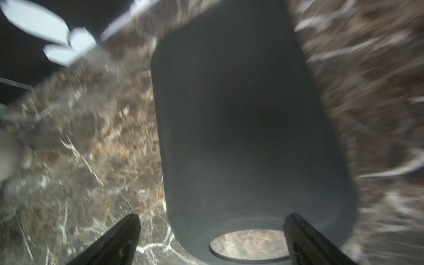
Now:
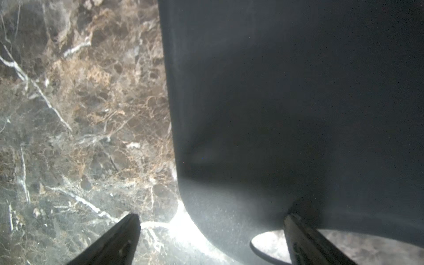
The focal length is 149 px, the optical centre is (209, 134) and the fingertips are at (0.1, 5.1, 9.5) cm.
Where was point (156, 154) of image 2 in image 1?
[154, 196]
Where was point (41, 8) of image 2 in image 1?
[93, 115]
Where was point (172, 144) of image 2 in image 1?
[163, 188]
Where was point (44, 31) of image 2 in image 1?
[93, 127]
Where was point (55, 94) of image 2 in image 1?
[95, 163]
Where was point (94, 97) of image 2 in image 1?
[119, 163]
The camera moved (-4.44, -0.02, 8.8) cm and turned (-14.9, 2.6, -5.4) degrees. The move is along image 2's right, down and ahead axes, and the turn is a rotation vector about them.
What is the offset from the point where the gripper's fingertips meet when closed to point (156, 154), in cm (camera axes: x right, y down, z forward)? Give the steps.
In image 1: (154, 196)
Lens distortion: small, but non-square pixels can throw off triangulation
Depth by eye: about 12.4 cm
Right of the camera = (x - centre x) * depth / focal length = (156 - 209) * 12.4 / 149 = -4.4 cm
Down from the camera = (y - centre y) * depth / focal length = (154 - 134) * 12.4 / 149 = 1.7 cm
Offset = (right, down, depth) - fingertips = (-4.4, 1.7, 12.4) - (0.1, 5.1, 9.5) = (-4.5, -3.4, 2.9) cm
Between the fingers? no
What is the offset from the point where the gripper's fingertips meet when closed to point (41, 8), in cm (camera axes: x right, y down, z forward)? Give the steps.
In image 1: (93, 115)
Lens distortion: small, but non-square pixels can throw off triangulation
Depth by eye: about 13.7 cm
Right of the camera: about -15.5 cm
Down from the camera: about -10.9 cm
Offset = (right, down, depth) - fingertips = (-15.5, -10.9, 13.7) - (0.1, 5.1, 9.5) = (-15.6, -16.0, 4.2) cm
Between the fingers? no
